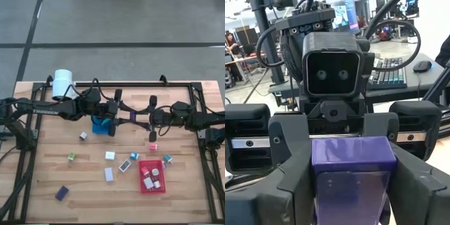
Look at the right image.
> What's the distance from my viewpoint to the spot at pixel [258, 178]?
539 mm
> Give the depth of the spot at pixel [263, 170] relative to the camera.
170 mm
> Which of the spot at pixel [284, 156] and the spot at pixel [226, 21] is at the front, depth-wise?
the spot at pixel [284, 156]
> please estimate depth for the spot at pixel [434, 143]
183 mm
